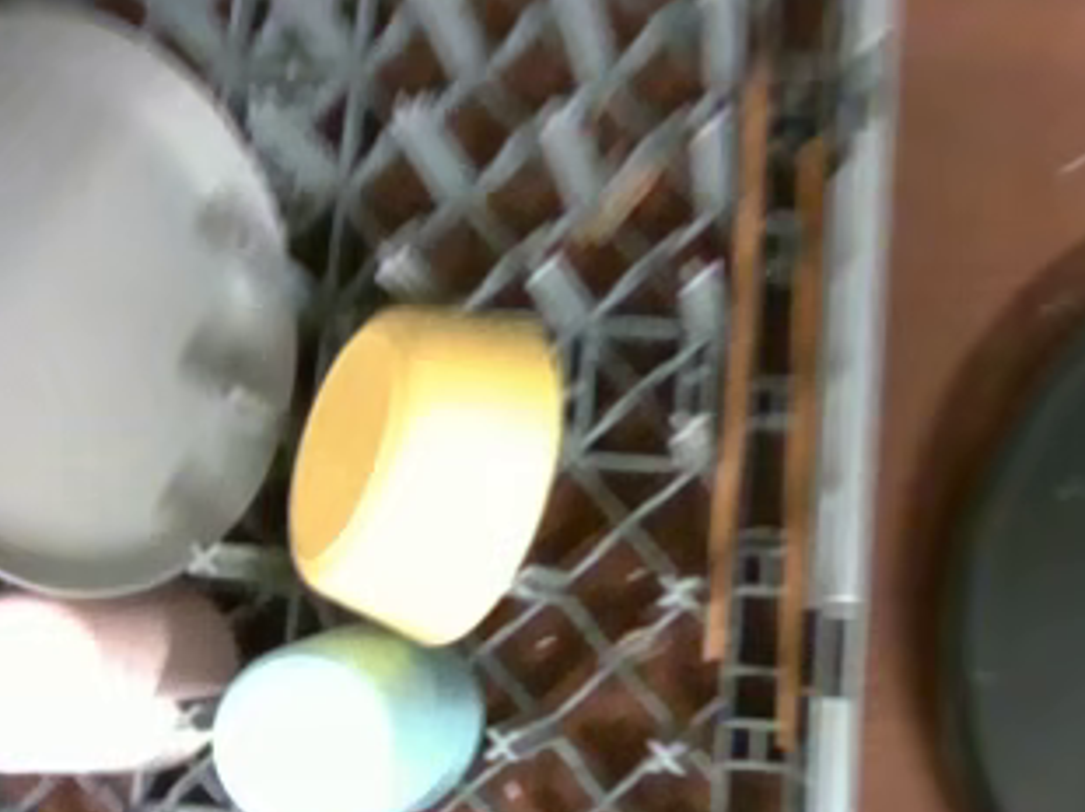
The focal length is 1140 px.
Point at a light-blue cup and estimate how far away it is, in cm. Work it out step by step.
Pixel: (348, 726)
Edge pixels: (216, 748), (482, 704)
Span in pixels = √((482 − 216)² + (748 − 704)²) = 270 px
Actual span ≈ 9.1 cm
Depth = focal length × actual span / span in pixels = 1140 × 9.1 / 270 = 38.4 cm
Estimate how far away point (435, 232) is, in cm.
47.0
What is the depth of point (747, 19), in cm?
47.1
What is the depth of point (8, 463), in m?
0.361
